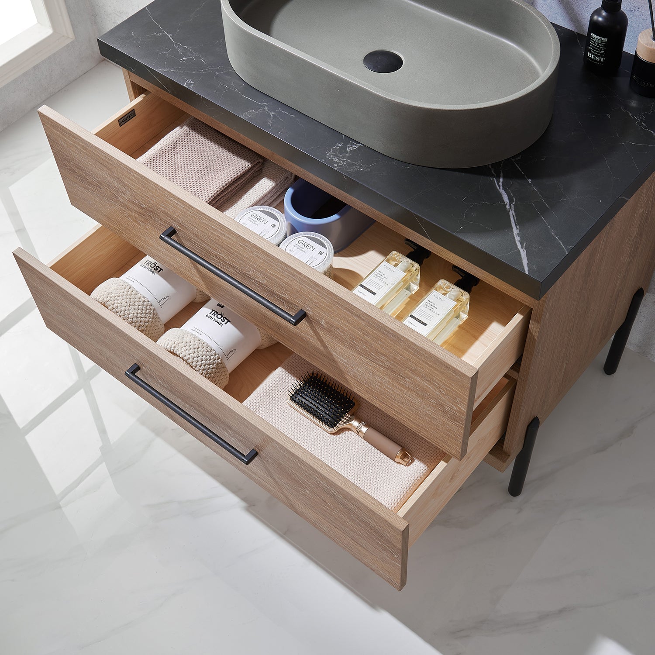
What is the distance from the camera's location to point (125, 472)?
5.57 ft

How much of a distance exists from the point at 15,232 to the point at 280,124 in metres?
1.10

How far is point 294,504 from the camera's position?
134cm

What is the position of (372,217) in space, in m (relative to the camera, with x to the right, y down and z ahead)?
(0.07, -0.16, 1.22)

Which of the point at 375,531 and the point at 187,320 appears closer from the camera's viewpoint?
the point at 375,531

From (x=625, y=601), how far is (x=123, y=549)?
3.05ft

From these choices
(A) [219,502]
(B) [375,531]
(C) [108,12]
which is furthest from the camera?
(C) [108,12]

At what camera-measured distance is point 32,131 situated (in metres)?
2.32

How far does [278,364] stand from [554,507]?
0.62 metres

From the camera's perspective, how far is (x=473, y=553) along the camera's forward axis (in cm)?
157

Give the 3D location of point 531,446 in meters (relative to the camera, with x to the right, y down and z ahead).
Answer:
(0.35, 0.21, 1.46)

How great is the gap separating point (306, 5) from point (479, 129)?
1.44 ft

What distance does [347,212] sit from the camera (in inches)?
51.8

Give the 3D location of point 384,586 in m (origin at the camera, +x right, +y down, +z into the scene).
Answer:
(0.10, 0.48, 1.54)

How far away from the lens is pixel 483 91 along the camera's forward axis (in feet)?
4.10

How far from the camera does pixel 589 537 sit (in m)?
1.58

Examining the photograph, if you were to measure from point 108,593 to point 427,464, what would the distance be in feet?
2.22

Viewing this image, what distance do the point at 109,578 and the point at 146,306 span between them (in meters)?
0.54

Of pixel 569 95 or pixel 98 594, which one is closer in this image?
pixel 569 95

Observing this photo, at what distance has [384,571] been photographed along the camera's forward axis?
124 centimetres

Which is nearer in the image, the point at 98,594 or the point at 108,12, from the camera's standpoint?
the point at 98,594

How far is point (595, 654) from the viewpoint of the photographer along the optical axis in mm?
1449

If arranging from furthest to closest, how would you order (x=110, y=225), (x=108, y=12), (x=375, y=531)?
(x=108, y=12) > (x=110, y=225) > (x=375, y=531)
